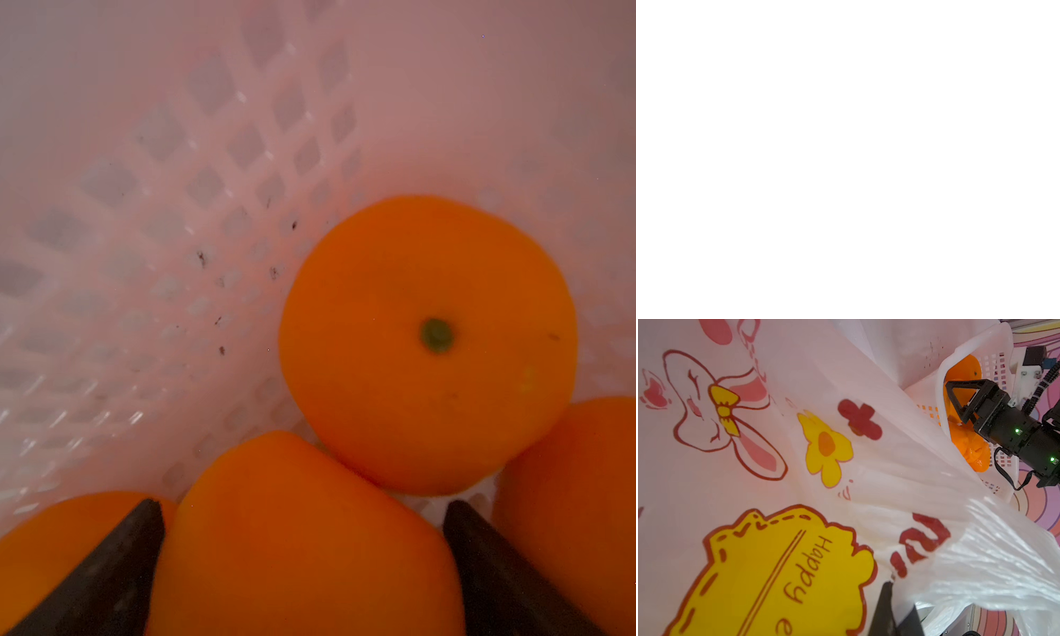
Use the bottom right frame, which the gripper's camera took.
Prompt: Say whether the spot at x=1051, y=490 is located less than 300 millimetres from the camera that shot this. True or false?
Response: false

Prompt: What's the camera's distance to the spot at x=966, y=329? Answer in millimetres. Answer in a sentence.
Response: The z-distance from the camera to the spot at x=966, y=329 is 467 millimetres.

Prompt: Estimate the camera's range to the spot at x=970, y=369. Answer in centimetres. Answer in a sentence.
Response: In camera coordinates, the spot at x=970, y=369 has a depth of 39.7 centimetres.

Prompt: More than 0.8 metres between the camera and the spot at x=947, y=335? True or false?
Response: false

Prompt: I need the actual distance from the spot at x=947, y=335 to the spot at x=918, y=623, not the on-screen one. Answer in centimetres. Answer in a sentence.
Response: The actual distance between the spot at x=947, y=335 and the spot at x=918, y=623 is close to 50.5 centimetres.

